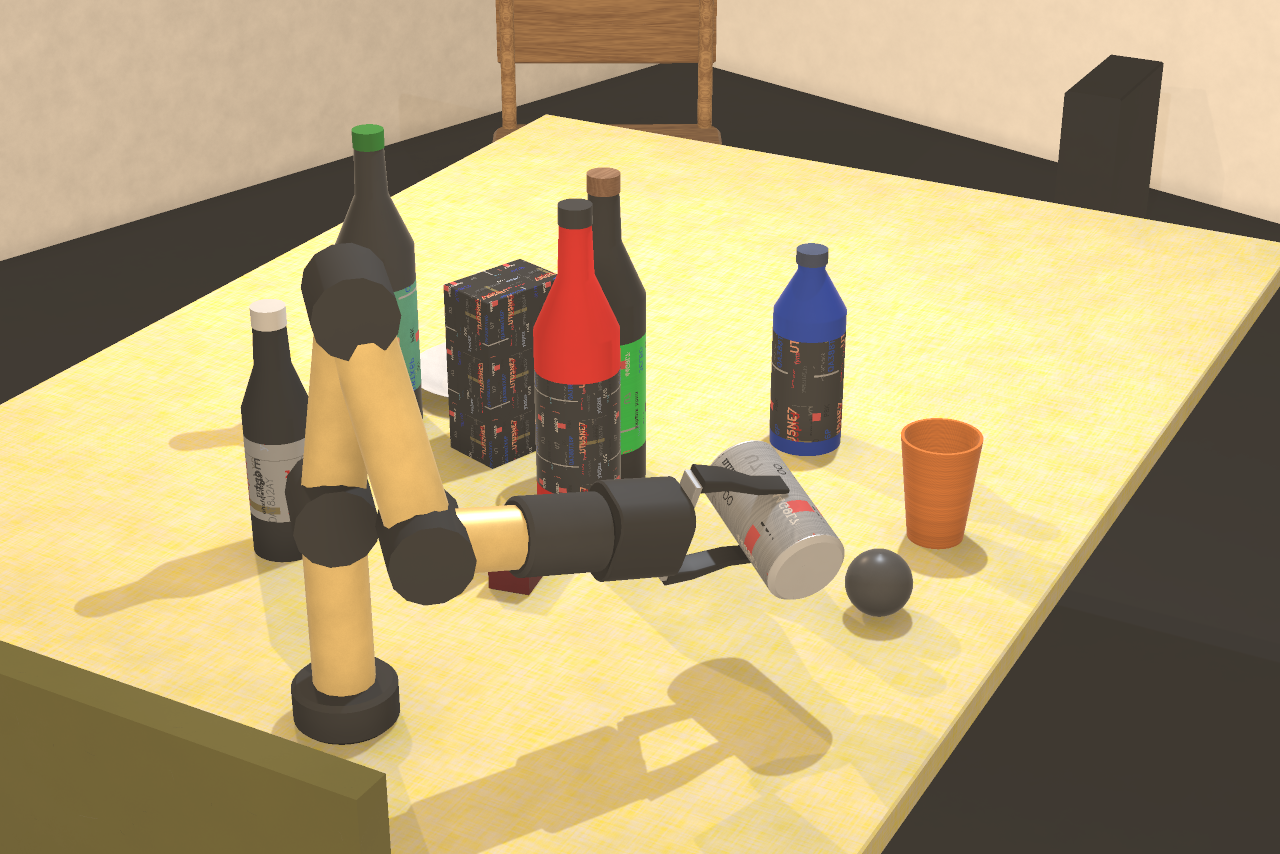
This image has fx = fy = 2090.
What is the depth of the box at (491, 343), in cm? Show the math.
Actual size ≈ 18.9 cm
Opposite edges: (478, 461), (501, 265)
Apparent size = √((501 − 478)² + (461 − 265)²) = 197 px
Depth = focal length × actual size / apparent size = 2090 × 18.9 / 197 = 200.5 cm
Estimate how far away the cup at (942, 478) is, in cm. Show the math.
Actual size ≈ 11.6 cm
Opposite edges: (942, 418), (942, 548)
Apparent size = 548 − 418 = 130 px
Depth = focal length × actual size / apparent size = 2090 × 11.6 / 130 = 186.5 cm
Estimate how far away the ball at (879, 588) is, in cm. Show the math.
Actual size ≈ 5.6 cm
Opposite edges: (879, 548), (879, 616)
Apparent size = 616 − 548 = 68 px
Depth = focal length × actual size / apparent size = 2090 × 5.6 / 68 = 172.1 cm
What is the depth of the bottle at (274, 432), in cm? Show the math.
Actual size ≈ 23.7 cm
Opposite edges: (274, 299), (274, 561)
Apparent size = 561 − 299 = 262 px
Depth = focal length × actual size / apparent size = 2090 × 23.7 / 262 = 189.1 cm
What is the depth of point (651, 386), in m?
2.15
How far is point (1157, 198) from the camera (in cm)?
503.4
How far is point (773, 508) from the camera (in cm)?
159.3
